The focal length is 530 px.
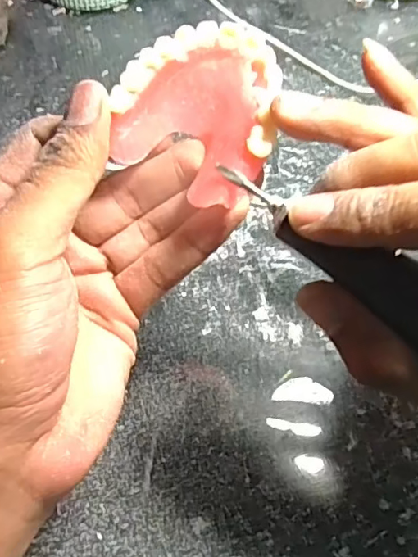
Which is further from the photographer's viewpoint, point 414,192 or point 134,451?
point 134,451

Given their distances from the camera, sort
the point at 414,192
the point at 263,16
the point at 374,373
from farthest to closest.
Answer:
the point at 263,16 → the point at 374,373 → the point at 414,192

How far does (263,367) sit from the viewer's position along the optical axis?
0.866ft

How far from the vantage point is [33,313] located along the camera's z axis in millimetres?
148

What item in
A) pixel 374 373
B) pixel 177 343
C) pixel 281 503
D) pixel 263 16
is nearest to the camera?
pixel 374 373

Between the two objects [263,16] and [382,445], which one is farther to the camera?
[263,16]

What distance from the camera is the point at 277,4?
45.1 centimetres

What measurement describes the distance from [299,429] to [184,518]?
0.212 feet

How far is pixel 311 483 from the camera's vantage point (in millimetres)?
234

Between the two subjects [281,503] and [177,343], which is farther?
[177,343]

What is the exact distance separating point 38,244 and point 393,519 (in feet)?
0.610

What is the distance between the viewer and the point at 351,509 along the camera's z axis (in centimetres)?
22.9

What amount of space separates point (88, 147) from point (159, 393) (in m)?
0.129

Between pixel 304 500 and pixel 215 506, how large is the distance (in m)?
0.039

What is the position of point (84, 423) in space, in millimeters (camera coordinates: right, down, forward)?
(-40, 46, 171)

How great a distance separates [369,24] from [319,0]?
52 mm

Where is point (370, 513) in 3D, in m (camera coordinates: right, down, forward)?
(0.070, 0.102, 0.228)

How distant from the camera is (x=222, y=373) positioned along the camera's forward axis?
262mm

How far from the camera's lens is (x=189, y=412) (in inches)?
9.84

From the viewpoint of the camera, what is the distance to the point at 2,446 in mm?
147

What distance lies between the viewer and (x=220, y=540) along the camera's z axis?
221 mm

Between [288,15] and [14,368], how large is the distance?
404mm

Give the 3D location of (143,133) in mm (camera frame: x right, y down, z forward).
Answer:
(-23, -50, 183)
